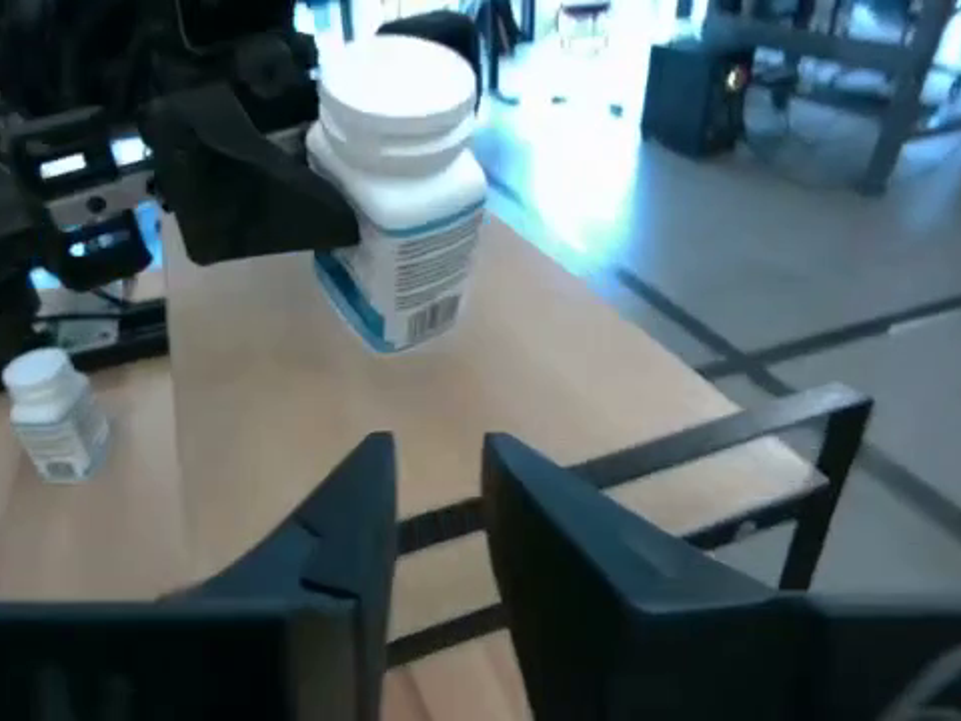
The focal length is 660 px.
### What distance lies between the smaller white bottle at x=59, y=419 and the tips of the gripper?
37.3 cm

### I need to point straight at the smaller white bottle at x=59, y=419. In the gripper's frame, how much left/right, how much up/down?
left 21.9 cm; down 12.5 cm

